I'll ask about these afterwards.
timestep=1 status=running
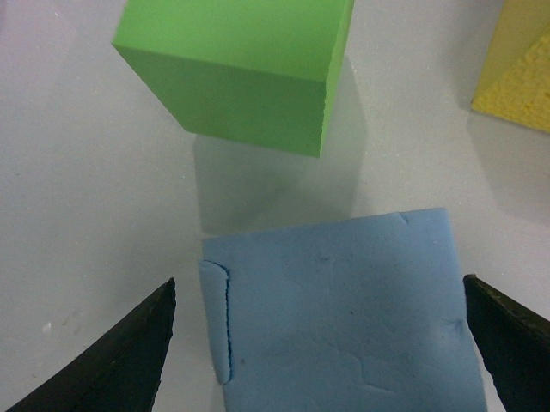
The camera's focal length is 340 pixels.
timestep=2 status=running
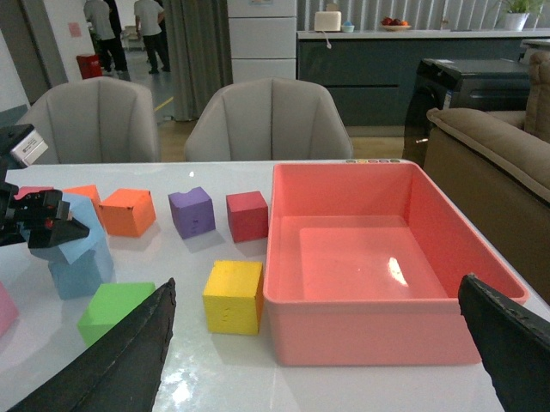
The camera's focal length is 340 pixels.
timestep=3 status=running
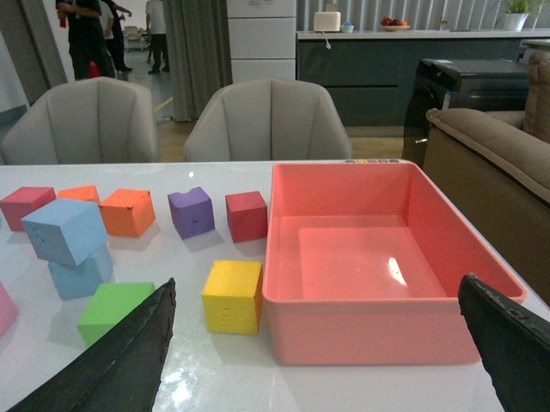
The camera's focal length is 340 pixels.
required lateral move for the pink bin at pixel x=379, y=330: right
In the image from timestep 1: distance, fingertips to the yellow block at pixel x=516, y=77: 10 cm
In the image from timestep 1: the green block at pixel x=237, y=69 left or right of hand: left
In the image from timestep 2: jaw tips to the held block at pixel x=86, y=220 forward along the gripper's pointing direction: 28 cm
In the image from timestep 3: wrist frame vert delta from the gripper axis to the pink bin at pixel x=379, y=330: down 20 cm
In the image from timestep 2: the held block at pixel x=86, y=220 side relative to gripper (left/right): left
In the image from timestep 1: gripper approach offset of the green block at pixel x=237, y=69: 2 cm
